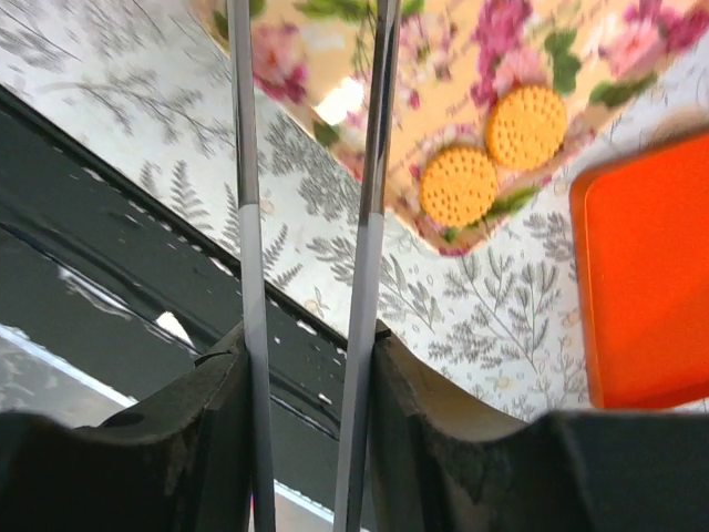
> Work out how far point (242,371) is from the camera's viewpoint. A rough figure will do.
about 10 cm
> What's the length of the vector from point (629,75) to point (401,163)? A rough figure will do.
about 14 cm
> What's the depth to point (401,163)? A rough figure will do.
about 29 cm
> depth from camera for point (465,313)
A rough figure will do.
about 34 cm
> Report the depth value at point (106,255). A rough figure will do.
about 29 cm
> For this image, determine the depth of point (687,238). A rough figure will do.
about 35 cm
